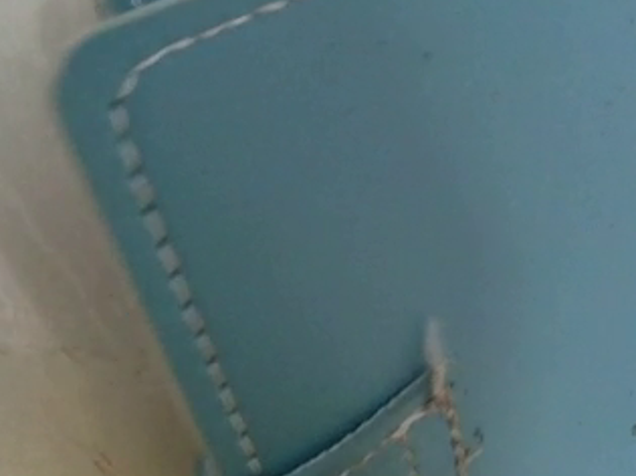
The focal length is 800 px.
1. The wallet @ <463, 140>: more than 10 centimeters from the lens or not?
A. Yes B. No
B.
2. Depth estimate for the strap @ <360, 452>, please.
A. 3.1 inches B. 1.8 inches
A.
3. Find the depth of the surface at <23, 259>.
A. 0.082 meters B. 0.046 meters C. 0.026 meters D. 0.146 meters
A.
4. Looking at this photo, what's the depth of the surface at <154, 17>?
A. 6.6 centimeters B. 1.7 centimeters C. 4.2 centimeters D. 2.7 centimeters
A.
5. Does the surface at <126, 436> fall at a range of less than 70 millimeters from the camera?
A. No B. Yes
A.
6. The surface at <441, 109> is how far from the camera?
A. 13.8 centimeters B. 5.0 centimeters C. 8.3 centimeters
C.
